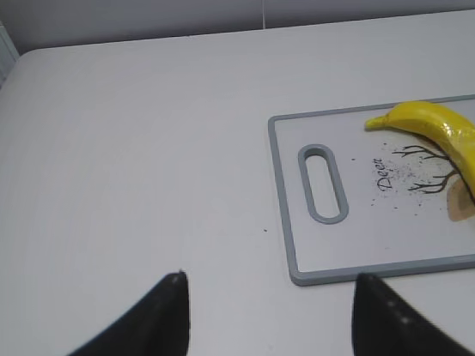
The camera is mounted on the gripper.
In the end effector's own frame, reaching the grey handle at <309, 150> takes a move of 1.9 inches to the right, 2.0 inches down and 14.5 inches forward.
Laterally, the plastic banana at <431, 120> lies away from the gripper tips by 7.0 inches to the right.
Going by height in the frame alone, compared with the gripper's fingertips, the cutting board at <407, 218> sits higher.
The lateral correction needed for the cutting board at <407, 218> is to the right.
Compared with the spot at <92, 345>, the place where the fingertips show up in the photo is higher.
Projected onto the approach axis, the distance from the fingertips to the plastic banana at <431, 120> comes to 14.1 inches.
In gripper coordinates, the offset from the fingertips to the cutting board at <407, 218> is 5.4 inches to the right, 3.8 inches down and 11.0 inches forward.
